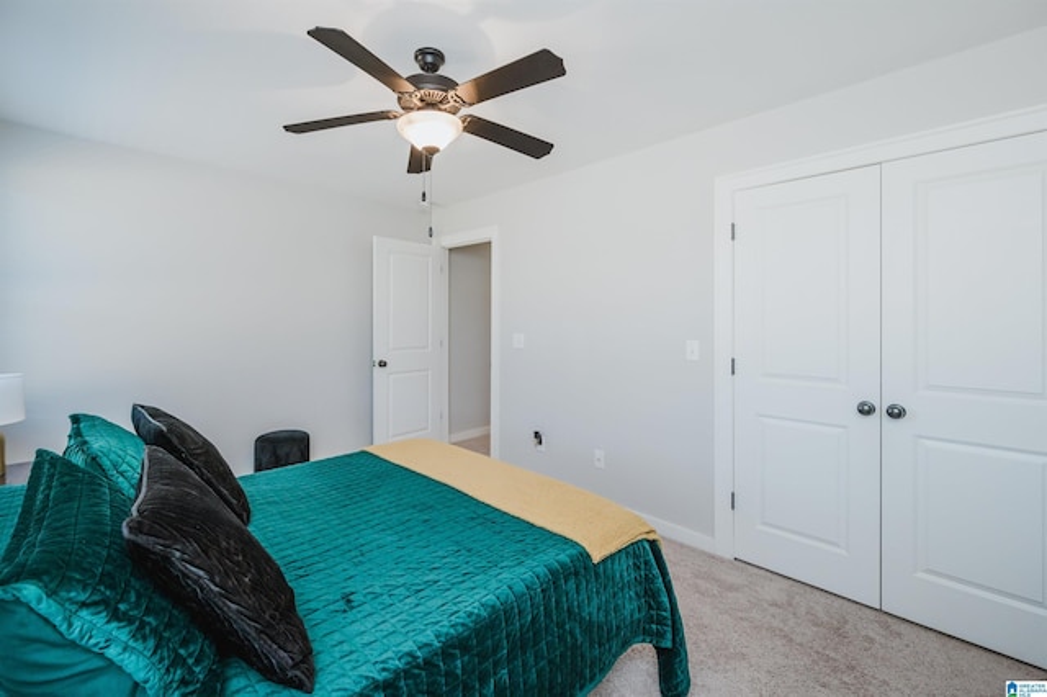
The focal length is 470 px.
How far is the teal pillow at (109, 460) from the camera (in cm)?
152.8
